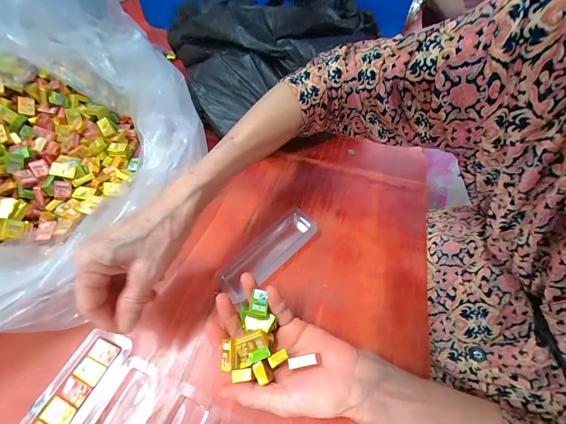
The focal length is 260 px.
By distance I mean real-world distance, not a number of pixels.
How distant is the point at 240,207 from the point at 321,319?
6.92 inches

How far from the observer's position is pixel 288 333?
0.795 feet

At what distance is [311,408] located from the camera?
0.19 meters

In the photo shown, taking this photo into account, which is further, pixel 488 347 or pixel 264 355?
pixel 488 347

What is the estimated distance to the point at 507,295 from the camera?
0.882ft

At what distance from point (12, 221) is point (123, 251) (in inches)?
9.03

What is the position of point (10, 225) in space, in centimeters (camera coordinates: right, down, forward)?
(-31.2, 1.6, 29.4)

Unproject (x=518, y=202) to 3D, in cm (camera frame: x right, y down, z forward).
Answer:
(20.7, -0.8, 22.6)

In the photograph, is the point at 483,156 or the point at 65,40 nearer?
the point at 483,156

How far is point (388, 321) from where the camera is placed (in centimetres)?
28.3

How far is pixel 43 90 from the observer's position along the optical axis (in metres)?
0.36

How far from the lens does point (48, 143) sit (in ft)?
1.17

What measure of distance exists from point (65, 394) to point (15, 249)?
155mm

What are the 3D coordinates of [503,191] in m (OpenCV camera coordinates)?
(0.206, -0.019, 0.239)

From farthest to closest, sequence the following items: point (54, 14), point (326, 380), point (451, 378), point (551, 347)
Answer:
point (54, 14), point (451, 378), point (551, 347), point (326, 380)

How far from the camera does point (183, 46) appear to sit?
0.44m

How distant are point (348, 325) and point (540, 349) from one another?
172 millimetres

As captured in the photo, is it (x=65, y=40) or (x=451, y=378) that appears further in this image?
(x=65, y=40)

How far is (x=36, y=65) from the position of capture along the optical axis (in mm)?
377

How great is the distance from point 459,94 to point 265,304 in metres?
0.25

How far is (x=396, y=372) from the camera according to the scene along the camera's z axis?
22.6 centimetres

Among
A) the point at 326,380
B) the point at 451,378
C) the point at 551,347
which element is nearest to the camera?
the point at 326,380

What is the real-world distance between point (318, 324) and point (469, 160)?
22.7cm
